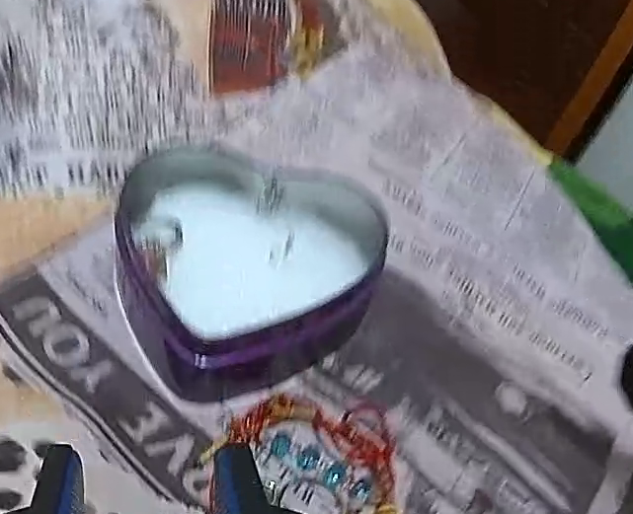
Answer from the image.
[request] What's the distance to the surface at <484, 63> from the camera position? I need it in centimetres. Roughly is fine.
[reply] About 187 centimetres from the camera.
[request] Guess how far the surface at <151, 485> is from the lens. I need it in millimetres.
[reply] Close to 163 millimetres.
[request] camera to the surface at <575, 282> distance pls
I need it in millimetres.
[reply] That's 290 millimetres.
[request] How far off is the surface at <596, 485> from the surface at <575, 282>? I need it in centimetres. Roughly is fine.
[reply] Approximately 11 centimetres.
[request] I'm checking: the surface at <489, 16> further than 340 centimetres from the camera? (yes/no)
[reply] No.
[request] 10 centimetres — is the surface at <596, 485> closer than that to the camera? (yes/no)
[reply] No.
